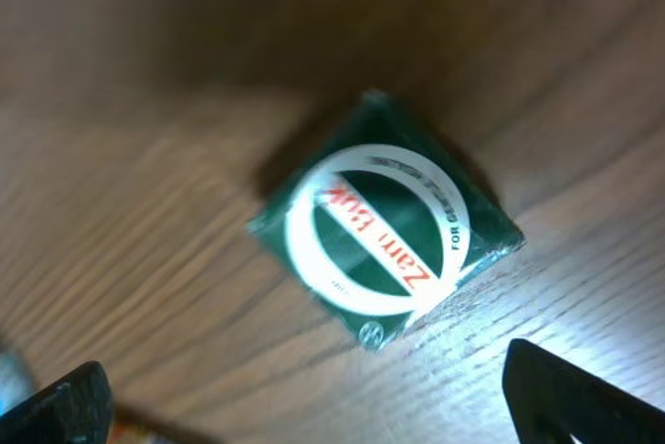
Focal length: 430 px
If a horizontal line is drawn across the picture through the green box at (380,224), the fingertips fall below it.
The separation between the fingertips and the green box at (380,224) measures 58 mm.
